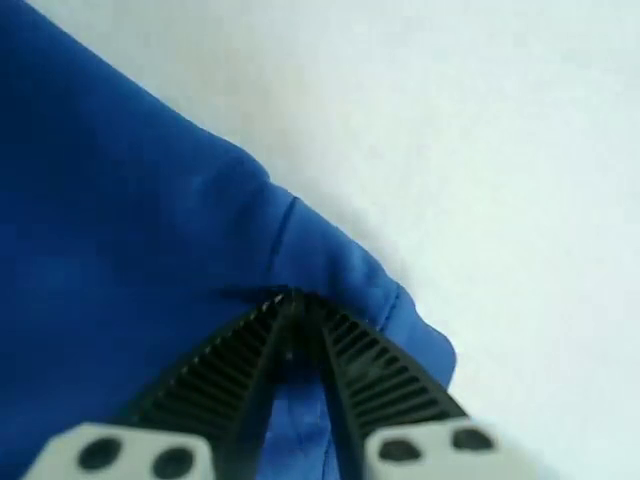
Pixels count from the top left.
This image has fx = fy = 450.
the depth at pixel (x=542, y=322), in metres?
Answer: Roughly 0.165 m.
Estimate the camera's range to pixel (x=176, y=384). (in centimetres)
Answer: Around 9.1 cm.
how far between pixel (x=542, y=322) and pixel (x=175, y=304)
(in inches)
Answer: That's roughly 5.0 in.
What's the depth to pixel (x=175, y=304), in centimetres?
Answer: Estimated at 13.2 cm.
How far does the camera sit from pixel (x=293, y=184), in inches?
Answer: Around 5.6 in.
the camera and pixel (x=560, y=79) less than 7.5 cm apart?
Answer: no
